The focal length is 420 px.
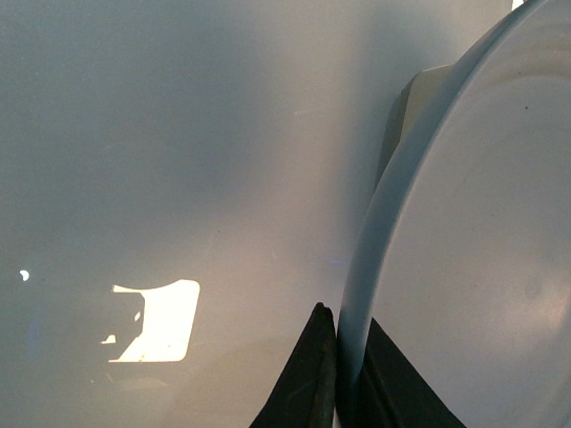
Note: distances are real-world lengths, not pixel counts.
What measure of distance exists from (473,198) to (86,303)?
9.88 inches

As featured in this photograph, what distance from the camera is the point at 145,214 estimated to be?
0.979 ft

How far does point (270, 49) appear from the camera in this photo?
350 mm

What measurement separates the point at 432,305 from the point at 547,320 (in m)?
0.071

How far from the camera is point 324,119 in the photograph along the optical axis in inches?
14.93

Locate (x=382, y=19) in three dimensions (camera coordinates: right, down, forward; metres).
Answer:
(0.095, -0.189, 0.409)

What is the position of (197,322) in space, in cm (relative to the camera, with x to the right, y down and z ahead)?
(-6.7, 8.4, 32.2)

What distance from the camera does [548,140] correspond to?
14.0cm

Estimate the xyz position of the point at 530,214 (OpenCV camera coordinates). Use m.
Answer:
(0.085, 0.000, 0.142)

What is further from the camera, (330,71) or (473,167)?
(330,71)

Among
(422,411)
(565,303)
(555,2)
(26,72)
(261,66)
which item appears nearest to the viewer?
(422,411)

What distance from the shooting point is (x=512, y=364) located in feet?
0.500

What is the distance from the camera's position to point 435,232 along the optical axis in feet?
0.391

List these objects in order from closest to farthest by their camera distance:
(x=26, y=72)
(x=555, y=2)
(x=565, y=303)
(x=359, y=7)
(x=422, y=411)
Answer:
(x=422, y=411) < (x=555, y=2) < (x=565, y=303) < (x=26, y=72) < (x=359, y=7)

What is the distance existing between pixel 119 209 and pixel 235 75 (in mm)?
137

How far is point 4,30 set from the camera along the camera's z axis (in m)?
0.251

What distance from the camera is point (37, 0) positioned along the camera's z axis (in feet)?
0.852

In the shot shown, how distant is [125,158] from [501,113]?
0.240 m

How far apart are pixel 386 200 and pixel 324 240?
301mm

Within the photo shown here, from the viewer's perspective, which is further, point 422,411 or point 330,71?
point 330,71

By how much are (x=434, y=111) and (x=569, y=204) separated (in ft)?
0.333

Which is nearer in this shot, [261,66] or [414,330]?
[414,330]

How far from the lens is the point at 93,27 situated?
0.277 metres
